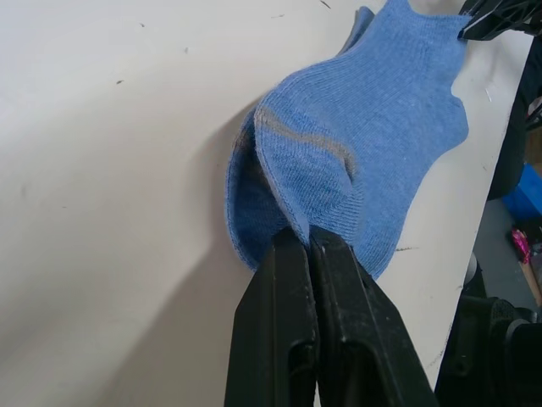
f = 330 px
Input: Find the depth of the surface at (x=433, y=19).
Output: 20.4 cm
Input: Compute the depth of the surface at (x=64, y=239) in camera coordinates.
Output: 9.0 cm
Input: Is the surface at (x=111, y=95) nearer to the camera than the surface at (x=511, y=91), or the other way round?
Output: the surface at (x=111, y=95)
Input: If I'm looking through this camera, how far away is the surface at (x=85, y=156)?
Output: 10.0 cm
Input: Please tell me the depth of the surface at (x=334, y=142) as seen from the camera.
Output: 11.9 cm
Input: How far is the surface at (x=142, y=158) from me, looking through this camera?
Output: 10.9 cm
Input: Taking depth into account, what's the distance between the surface at (x=64, y=239) and the surface at (x=511, y=91)?
Output: 40.7 cm
